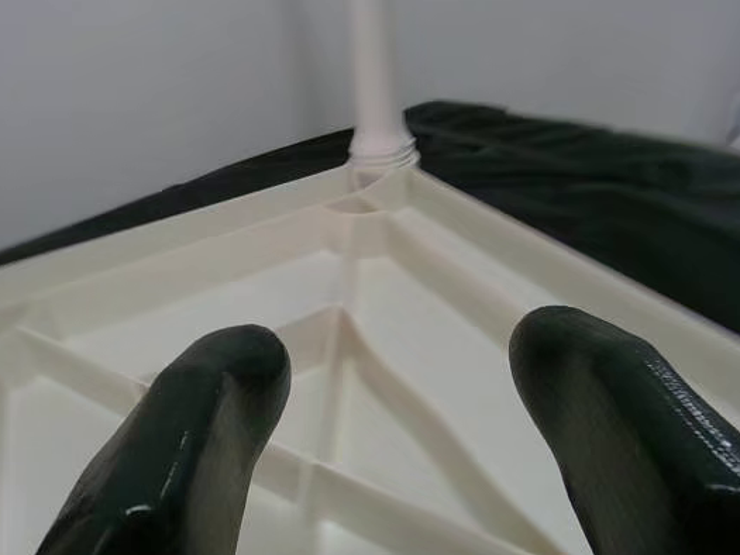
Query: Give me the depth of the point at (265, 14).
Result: 49.3 cm
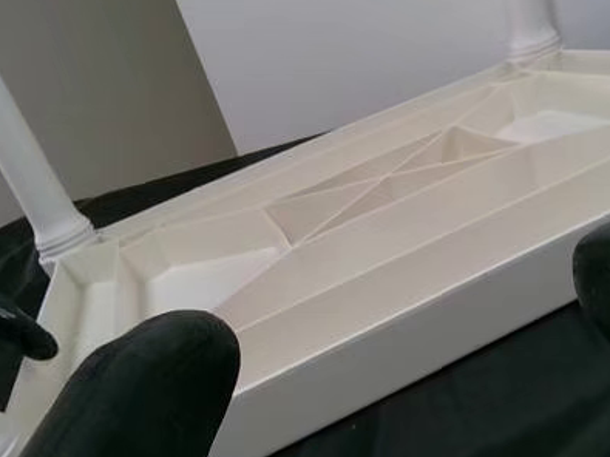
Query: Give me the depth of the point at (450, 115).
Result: 51.4 cm
